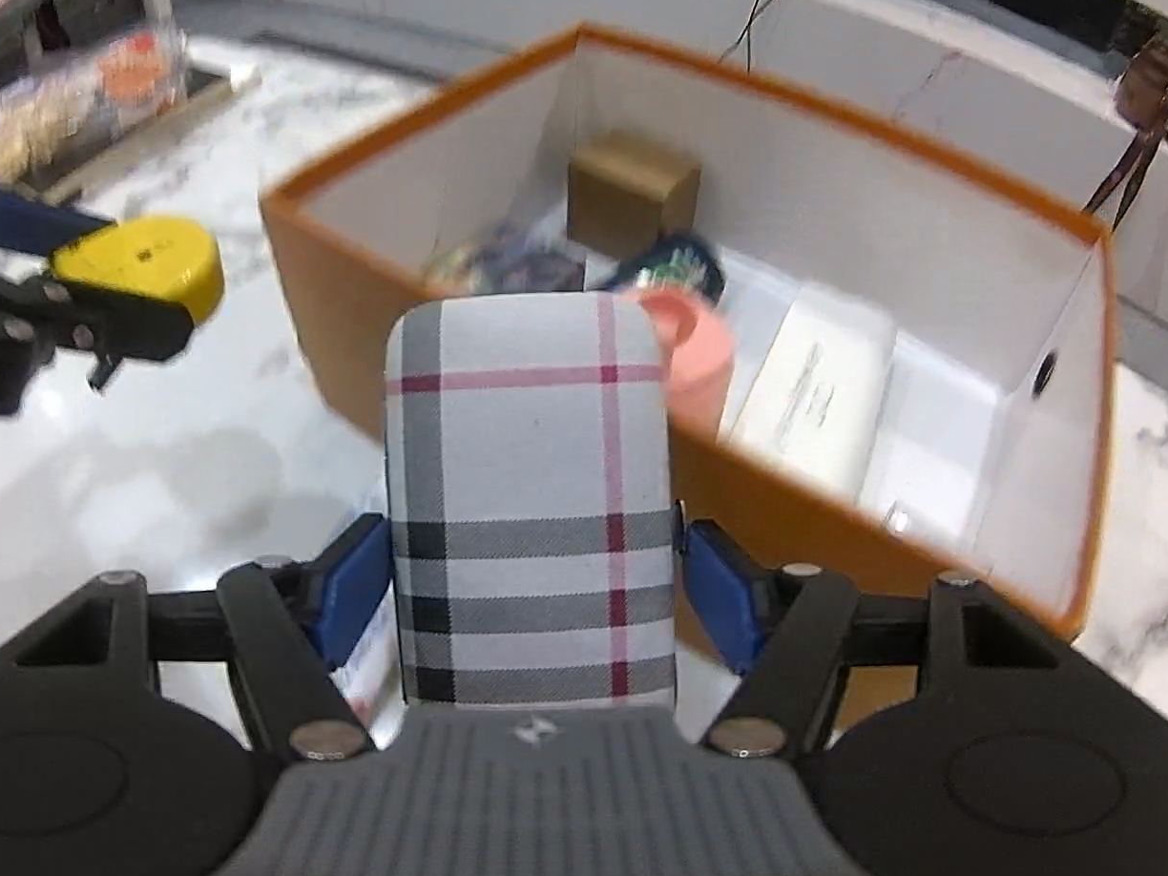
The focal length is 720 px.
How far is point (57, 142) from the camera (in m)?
0.46
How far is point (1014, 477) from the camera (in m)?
0.25
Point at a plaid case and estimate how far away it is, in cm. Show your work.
Location: (528, 428)
Edges: (389, 507), (669, 497)
Apparent size = sqrt((669 - 389)**2 + (507 - 497)**2) = 280 px
Physical size ~ 5.0 cm
Distance = focal length * physical size / apparent size = 720 * 5.0 / 280 = 12.9 cm
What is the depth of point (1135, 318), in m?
0.95
